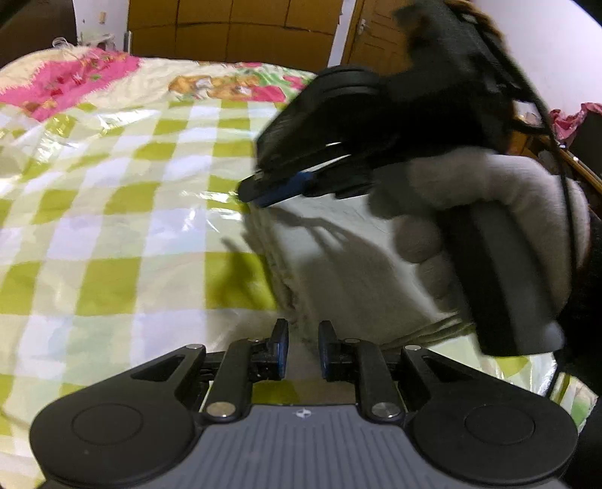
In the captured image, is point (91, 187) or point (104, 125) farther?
point (104, 125)

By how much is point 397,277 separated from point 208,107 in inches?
19.43

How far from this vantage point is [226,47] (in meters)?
1.632

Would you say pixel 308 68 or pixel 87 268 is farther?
pixel 308 68

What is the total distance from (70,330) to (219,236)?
153 mm

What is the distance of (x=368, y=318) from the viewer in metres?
0.162

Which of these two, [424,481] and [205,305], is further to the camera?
[205,305]

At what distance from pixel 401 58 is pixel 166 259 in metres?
3.193

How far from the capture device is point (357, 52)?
2193 millimetres

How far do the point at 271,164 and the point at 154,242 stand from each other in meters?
0.139

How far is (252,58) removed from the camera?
1.748 metres

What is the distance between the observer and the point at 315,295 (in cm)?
17.6

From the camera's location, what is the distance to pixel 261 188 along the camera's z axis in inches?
7.00

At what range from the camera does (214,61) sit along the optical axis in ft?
5.565

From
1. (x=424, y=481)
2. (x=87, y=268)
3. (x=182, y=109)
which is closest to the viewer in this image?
(x=424, y=481)

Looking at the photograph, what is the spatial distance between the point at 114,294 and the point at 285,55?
90.27 inches

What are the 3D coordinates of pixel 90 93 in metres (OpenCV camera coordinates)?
(-0.551, -0.437, 0.468)

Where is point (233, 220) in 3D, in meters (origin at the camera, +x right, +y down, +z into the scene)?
(-0.063, -0.037, 0.254)

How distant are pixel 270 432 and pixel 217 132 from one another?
0.434m

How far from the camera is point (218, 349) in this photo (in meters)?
0.174

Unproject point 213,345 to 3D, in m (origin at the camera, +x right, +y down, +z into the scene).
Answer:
(-0.058, 0.057, 0.174)

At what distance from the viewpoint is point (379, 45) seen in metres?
2.136

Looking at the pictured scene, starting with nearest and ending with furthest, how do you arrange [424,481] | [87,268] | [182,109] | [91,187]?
1. [424,481]
2. [87,268]
3. [91,187]
4. [182,109]
